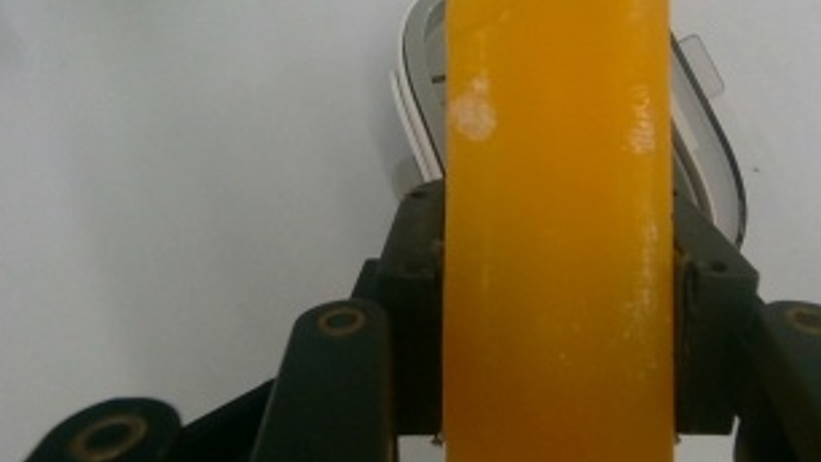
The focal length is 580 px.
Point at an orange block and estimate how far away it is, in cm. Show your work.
Position in the image: (559, 141)
Edges: (446, 202), (669, 202)
Size in pixels = 669 - 446 = 223 px
Actual size: about 2.9 cm
Distance from the camera = focal length * actual size / size in pixels = 580 * 2.9 / 223 = 7.5 cm
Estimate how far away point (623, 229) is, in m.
0.074
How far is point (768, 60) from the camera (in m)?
0.242
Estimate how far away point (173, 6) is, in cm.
23.5
